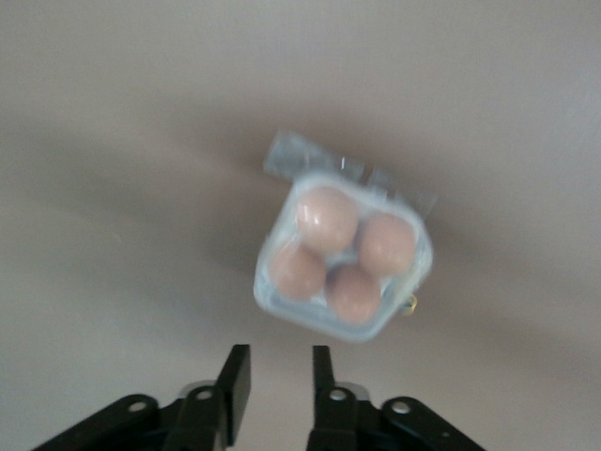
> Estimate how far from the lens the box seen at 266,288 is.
0.280 metres
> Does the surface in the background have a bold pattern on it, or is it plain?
It is plain and greyish-beige, with only soft shadows across it.
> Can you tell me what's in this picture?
A small clear plastic pack holding four brown eggs sits on a plain pale surface, with the two black fingers of a gripper at the bottom edge.
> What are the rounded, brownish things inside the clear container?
Eggs
